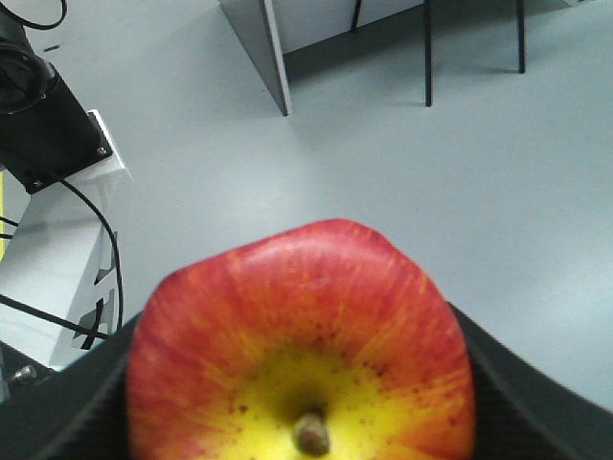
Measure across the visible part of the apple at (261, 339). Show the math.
Actual size ≈ 6.4 cm
Edges: (133, 339), (464, 339)
Size in the image = 464 − 133 = 331 px
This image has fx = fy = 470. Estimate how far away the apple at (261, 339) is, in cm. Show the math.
Depth = focal length × actual size / size in the image = 470 × 6.4 / 331 = 9.1 cm
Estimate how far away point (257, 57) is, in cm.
171.9
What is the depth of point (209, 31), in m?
1.981
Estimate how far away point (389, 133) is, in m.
1.544
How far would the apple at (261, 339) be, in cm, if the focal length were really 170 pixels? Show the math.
Depth = focal length × actual size / size in the image = 170 × 6.4 / 331 = 3.3 cm
